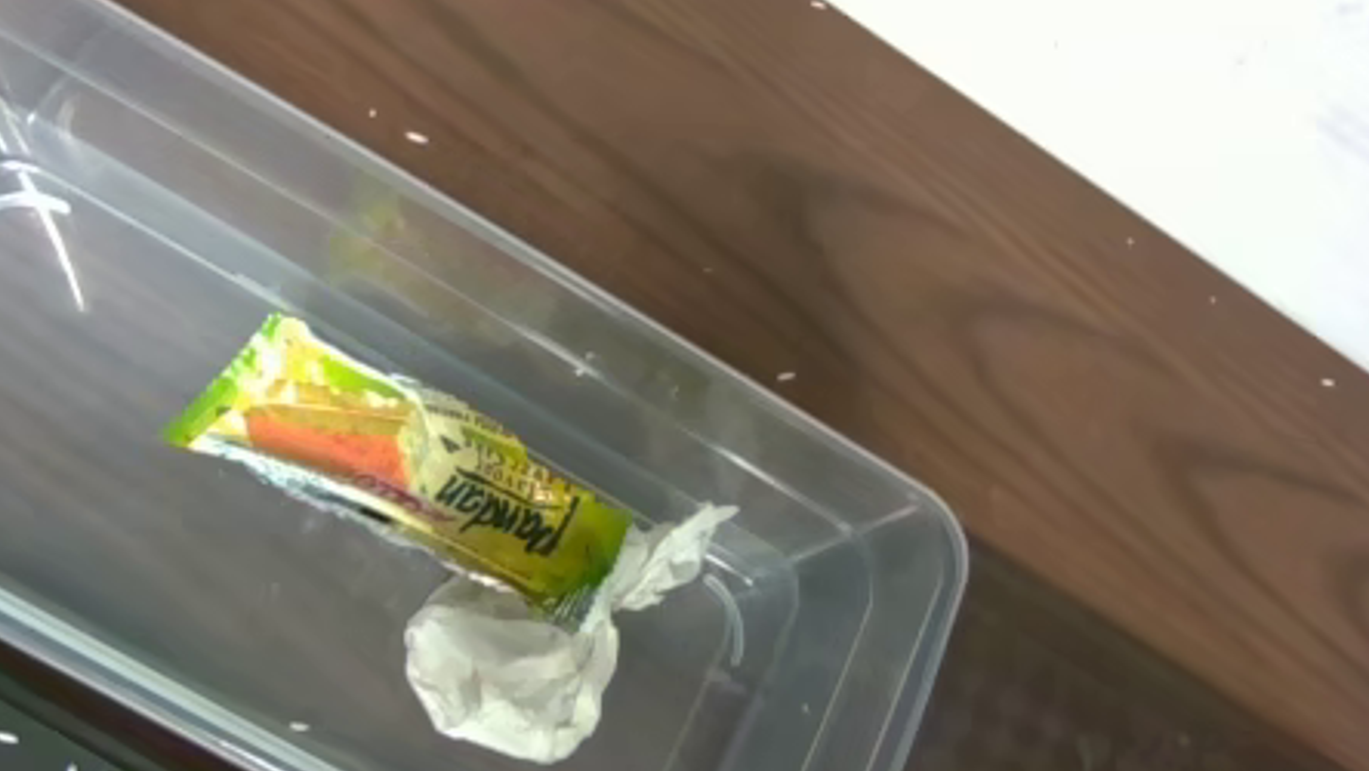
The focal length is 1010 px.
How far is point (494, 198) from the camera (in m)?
0.366
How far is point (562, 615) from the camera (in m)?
0.289
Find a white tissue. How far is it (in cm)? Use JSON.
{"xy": [513, 676], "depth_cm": 28.5}
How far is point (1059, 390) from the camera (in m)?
0.409
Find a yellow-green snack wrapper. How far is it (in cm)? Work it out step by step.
Location: (362, 439)
Opposite edges: (219, 373), (614, 556)
Size in the image = √((614 − 219)² + (556 − 373)²) = 435 px
Real size ≈ 13.4 cm
Distance from the camera = focal length × real size / size in the image = 1010 × 13.4 / 435 = 31.1 cm
